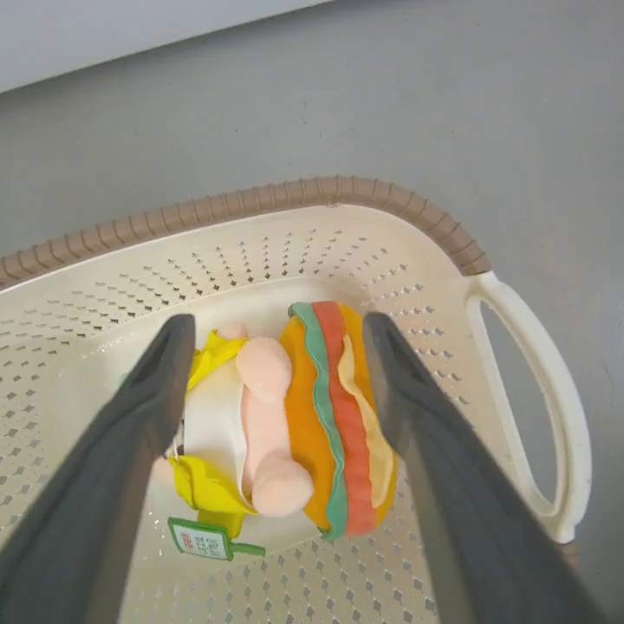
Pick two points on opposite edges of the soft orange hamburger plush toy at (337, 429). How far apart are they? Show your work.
Real span ≈ 13.5 cm
Edges: (309, 303), (361, 533)
Span in pixels = √((361 - 309)² + (533 - 303)²) = 236 px
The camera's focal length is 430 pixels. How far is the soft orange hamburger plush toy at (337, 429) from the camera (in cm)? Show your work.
Distance from the camera = focal length × real span / span in pixels = 430 × 13.5 / 236 = 24.6 cm
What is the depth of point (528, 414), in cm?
33.0
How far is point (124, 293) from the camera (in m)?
0.25
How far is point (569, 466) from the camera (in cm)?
15.4
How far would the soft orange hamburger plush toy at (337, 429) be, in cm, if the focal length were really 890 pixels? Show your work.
Distance from the camera = focal length × real span / span in pixels = 890 × 13.5 / 236 = 50.9 cm
